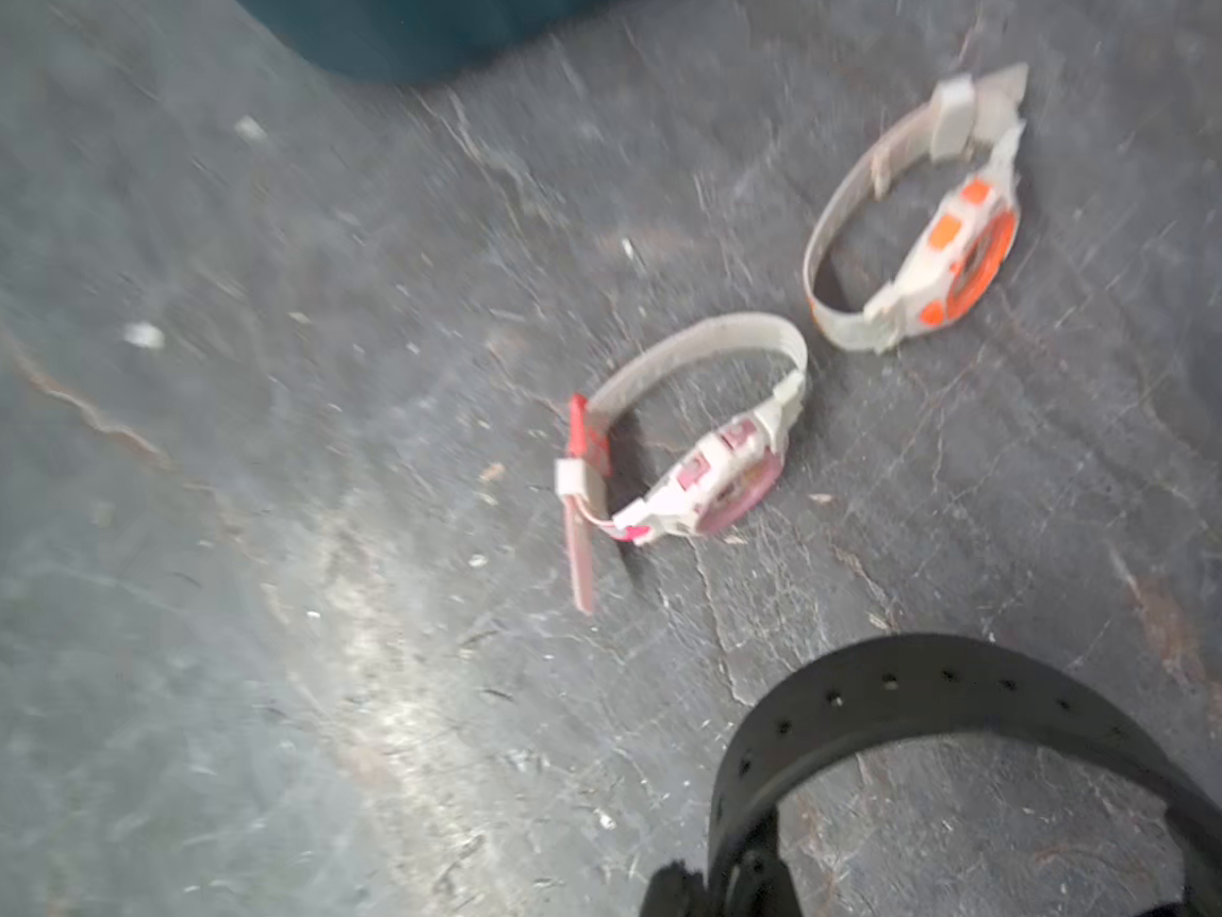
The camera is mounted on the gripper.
Is the orange-and-white watch at column 965, row 116 narrow enough to fit between fingers that open to 2 centimeters? Yes or no? No.
With the pink-and-white watch at column 710, row 489 as the goal, is the required motion of the orange-and-white watch at column 965, row 116 to the left or to the right in the image? Left.
Assuming the pink-and-white watch at column 710, row 489 stays put, should the orange-and-white watch at column 965, row 116 be carried down or up in the picture to reach it? Down.
